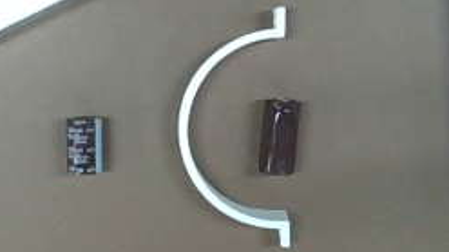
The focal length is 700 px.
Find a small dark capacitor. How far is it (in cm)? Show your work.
Location: (283, 113)
Endpoints: (275, 175), (282, 99)
Size in pixels = sqrt((282 - 275)**2 + (175 - 99)**2) = 76 px
True size ~ 6.3 cm
Depth = focal length * true size / size in pixels = 700 * 6.3 / 76 = 58.0 cm
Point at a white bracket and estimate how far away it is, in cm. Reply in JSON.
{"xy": [270, 218], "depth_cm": 58.9}
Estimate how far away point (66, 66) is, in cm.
59.9
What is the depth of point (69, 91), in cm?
60.1
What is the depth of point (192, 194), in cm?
60.8
